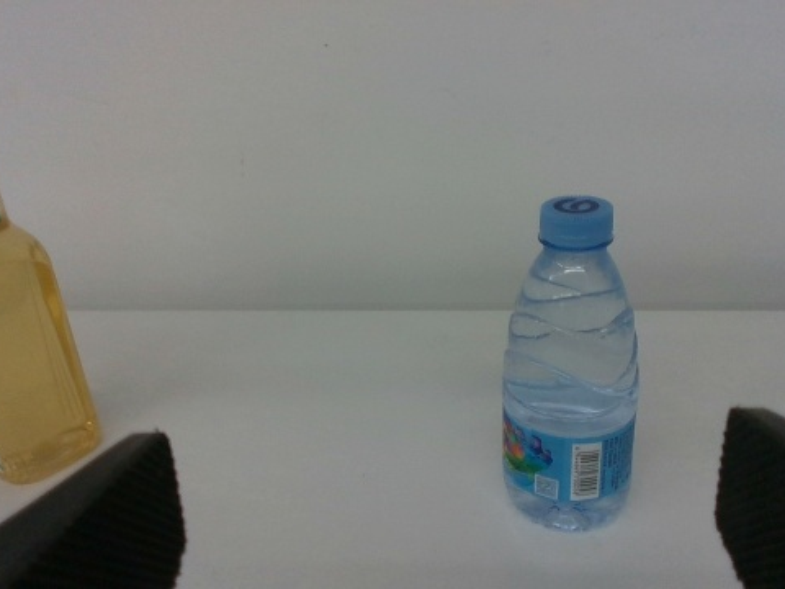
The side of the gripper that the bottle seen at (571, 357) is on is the right.
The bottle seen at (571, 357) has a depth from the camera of 33.4 centimetres.
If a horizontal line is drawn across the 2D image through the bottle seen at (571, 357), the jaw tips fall below it.
